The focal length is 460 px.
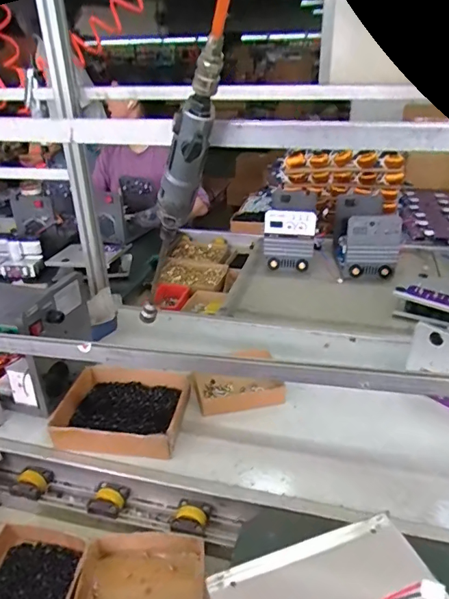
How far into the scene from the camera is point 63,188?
165.8 cm

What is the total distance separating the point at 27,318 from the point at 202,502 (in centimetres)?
42.9

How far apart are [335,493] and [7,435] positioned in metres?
0.605

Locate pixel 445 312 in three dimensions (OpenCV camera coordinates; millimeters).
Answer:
(574, 33, 1200)

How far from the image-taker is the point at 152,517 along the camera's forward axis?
78.3cm

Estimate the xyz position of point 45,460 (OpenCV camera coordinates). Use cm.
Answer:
(-32.4, 29.1, 83.5)

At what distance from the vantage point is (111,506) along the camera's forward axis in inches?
30.23

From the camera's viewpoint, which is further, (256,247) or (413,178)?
(413,178)

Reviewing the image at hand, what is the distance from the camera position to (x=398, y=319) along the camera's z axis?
125.3 cm

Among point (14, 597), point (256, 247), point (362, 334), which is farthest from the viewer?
point (256, 247)

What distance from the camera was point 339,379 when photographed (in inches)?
22.58

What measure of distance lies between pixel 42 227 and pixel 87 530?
1.135m

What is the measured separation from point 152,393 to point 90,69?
4.623 feet

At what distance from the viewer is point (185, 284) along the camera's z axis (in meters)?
1.505

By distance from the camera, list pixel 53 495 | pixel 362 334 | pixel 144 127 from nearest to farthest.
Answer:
pixel 144 127
pixel 53 495
pixel 362 334

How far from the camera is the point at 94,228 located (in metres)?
1.196

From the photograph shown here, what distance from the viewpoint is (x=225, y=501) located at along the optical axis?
75.2 cm

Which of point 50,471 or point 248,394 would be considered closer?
point 50,471

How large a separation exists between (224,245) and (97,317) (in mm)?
760

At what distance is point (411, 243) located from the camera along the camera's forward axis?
1.675m

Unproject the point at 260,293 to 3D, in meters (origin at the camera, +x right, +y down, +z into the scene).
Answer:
(0.105, -0.017, 1.342)

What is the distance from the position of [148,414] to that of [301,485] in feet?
1.006
